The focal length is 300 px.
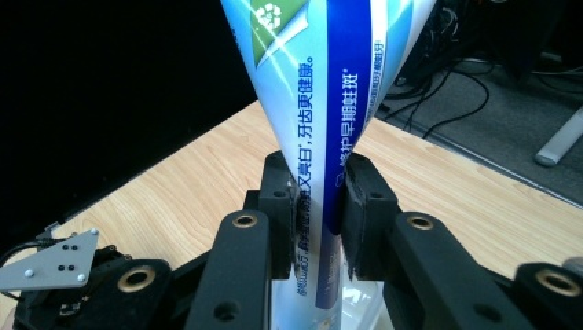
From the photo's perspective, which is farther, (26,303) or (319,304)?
(26,303)

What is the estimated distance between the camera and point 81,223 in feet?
1.487

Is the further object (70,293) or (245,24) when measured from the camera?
(70,293)

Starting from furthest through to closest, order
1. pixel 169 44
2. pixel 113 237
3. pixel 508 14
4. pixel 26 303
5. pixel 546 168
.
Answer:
pixel 508 14 > pixel 546 168 > pixel 169 44 > pixel 113 237 > pixel 26 303

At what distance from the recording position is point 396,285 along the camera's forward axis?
72mm

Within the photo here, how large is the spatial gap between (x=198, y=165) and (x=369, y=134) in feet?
0.945

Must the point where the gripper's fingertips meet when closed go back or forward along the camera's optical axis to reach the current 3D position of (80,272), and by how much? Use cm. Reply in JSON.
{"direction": "forward", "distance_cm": 14.5}

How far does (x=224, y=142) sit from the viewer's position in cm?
53.3

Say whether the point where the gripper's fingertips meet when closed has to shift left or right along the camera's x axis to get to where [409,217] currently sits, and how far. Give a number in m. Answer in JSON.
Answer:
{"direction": "right", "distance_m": 0.020}

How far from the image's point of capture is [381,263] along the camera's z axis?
80mm

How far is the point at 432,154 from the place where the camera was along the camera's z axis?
44.0 centimetres

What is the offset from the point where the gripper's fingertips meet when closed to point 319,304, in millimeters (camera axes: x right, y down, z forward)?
(2, 46, 0)

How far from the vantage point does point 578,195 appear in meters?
1.058

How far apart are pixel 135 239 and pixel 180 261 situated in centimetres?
8.7

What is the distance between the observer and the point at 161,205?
45.3 cm

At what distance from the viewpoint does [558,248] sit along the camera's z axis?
1.063ft

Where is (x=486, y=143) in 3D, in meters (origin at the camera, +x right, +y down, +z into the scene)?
(0.843, -0.091, 1.283)

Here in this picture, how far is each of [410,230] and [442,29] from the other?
179.0 centimetres

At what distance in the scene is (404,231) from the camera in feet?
0.223

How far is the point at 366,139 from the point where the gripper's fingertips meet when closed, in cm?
39.0

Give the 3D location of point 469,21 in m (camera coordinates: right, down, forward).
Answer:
(0.951, -0.764, 1.579)

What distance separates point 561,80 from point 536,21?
52.1 centimetres

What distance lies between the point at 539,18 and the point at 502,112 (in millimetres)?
403

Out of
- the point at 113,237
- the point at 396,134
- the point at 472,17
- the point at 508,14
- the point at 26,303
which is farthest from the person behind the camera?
the point at 472,17

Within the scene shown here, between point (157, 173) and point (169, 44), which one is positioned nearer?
point (157, 173)

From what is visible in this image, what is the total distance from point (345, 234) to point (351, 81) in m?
0.044

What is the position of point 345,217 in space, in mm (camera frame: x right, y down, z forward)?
(16, 16, 89)
